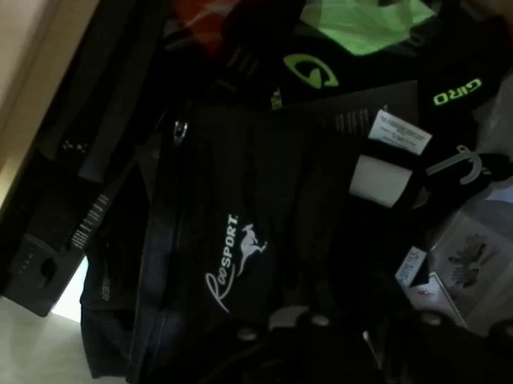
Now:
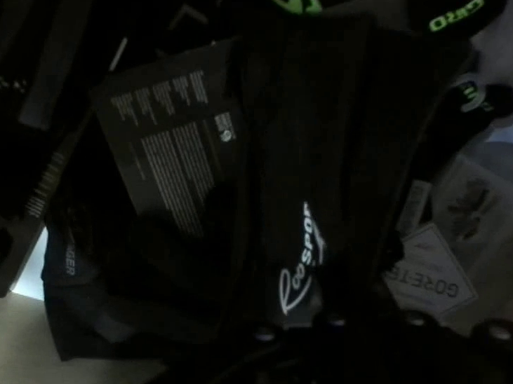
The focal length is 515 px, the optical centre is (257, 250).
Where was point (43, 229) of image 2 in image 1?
[84, 260]
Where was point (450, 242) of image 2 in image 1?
[451, 289]
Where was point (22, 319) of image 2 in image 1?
[60, 338]
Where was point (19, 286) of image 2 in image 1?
[59, 308]
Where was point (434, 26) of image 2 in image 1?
[437, 100]
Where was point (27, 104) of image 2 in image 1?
[86, 162]
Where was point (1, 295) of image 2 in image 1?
[43, 315]
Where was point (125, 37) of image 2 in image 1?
[168, 102]
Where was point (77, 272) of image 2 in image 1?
[111, 298]
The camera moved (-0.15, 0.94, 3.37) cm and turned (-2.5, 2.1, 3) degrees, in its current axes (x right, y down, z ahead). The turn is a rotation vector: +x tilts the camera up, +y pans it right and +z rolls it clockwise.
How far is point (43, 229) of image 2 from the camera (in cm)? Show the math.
Same point in image 1: (84, 260)
Lens distortion: small
Without the rotation = (84, 260) rotated by (2.5, -2.1, -3) degrees = (63, 247)
Disparity in x = 63 - 43 = 20 px
Pixels from centre = 63 - 257 = -194 px
Depth = (focal length * move right - pixels from centre * move ahead) / disparity = (515 * (-0.15) - (-194) * 3.37) / 20 = (-77.25 - (-653.78)) / 20 = 576.53 / 20 = 28.8 cm
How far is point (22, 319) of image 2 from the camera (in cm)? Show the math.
Same point in image 1: (60, 338)
Lens distortion: small
Without the rotation = (60, 338) rotated by (2.5, -2.1, -3) degrees = (44, 327)
Disparity in x = 44 - 22 = 22 px
Pixels from centre = 44 - 257 = -213 px
Depth = (focal length * move right - pixels from centre * move ahead) / disparity = (515 * (-0.15) - (-213) * 3.37) / 22 = (-77.25 - (-717.81)) / 22 = 640.56 / 22 = 29.1 cm
